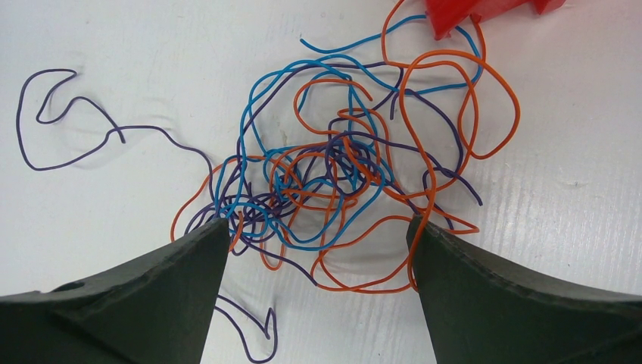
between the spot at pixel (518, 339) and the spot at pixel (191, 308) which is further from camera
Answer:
the spot at pixel (191, 308)
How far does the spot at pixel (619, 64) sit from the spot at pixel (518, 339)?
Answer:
about 0.164 m
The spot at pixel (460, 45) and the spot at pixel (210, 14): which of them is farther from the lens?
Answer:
the spot at pixel (210, 14)
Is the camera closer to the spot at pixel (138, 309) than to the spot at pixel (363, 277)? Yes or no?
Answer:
yes
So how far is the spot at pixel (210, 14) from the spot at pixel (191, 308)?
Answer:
about 0.205 m
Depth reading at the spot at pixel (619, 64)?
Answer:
about 0.157 m
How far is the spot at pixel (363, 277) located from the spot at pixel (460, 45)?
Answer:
about 0.143 m
